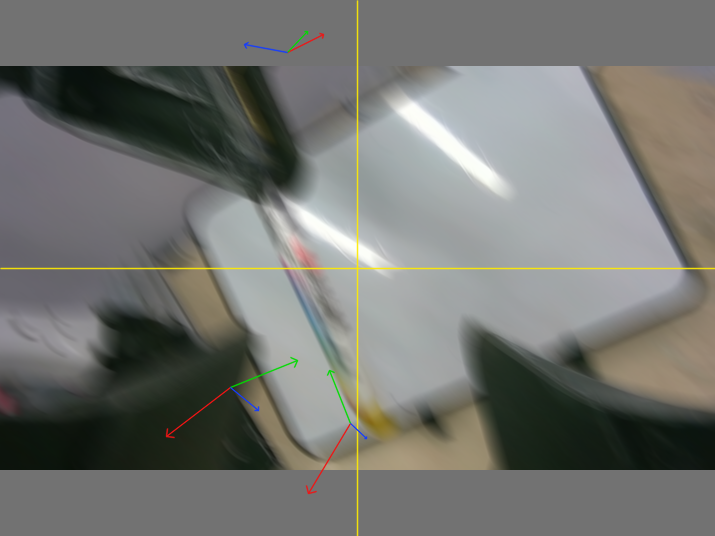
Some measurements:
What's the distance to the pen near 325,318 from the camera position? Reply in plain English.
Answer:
The distance between the lens and the pen near 325,318 is 122 millimeters.
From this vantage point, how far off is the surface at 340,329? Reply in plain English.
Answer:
The photo places the surface at 340,329 at a depth of 123 millimeters.
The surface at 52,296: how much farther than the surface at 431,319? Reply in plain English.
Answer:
The depth gap between the surface at 431,319 and the farther surface at 52,296 is 242 millimeters.
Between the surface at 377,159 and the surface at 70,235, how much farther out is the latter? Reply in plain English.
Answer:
How much farther the surface at 70,235 is than the surface at 377,159 from the camera: 212 millimeters.
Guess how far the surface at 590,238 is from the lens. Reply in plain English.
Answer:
In camera coordinates, the surface at 590,238 has a depth of 334 millimeters.
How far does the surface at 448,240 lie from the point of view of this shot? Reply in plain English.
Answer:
The surface at 448,240 has a depth from the camera of 353 millimeters.
